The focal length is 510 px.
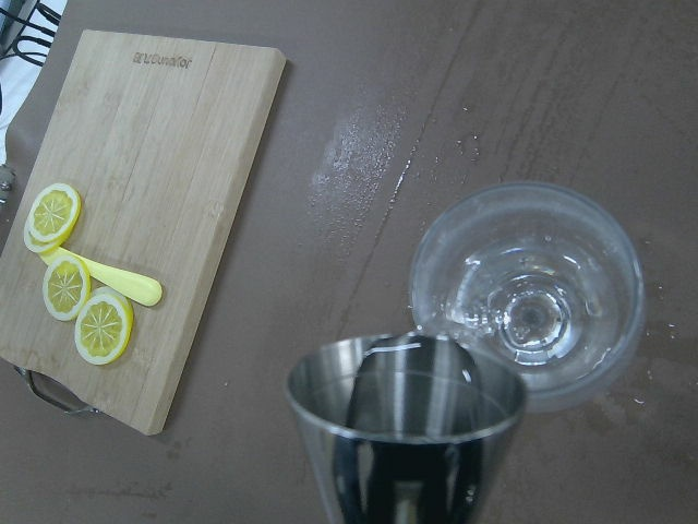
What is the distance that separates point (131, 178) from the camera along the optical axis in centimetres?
44.7

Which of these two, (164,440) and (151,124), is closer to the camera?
(164,440)

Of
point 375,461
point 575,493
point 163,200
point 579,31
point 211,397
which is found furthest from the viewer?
point 163,200

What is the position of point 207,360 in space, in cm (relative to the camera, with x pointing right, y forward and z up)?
(-11.3, 40.6, -7.7)

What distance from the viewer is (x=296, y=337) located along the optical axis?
38.1 cm

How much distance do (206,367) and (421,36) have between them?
1.009 ft

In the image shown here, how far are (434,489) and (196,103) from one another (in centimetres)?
38.0

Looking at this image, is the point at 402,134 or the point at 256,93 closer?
the point at 402,134

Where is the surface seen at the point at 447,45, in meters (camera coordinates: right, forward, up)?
(0.073, 0.378, 0.164)

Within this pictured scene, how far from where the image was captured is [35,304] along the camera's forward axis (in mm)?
462

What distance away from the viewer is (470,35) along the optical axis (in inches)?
14.69

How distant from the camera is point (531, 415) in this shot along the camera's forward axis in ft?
1.025

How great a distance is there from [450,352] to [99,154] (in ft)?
1.310

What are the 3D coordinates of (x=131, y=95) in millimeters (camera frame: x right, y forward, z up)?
(-201, 466, 156)

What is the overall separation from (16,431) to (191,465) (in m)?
0.199

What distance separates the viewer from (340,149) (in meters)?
0.396

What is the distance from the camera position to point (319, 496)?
1.157 ft

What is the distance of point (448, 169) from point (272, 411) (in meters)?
0.219

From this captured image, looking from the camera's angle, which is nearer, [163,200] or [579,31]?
[579,31]

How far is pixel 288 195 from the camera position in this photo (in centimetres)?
40.6

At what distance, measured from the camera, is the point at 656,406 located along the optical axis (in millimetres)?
290

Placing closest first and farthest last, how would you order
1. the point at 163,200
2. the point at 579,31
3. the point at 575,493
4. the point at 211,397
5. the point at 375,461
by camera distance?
the point at 375,461
the point at 575,493
the point at 579,31
the point at 211,397
the point at 163,200

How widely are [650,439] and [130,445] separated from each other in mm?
379
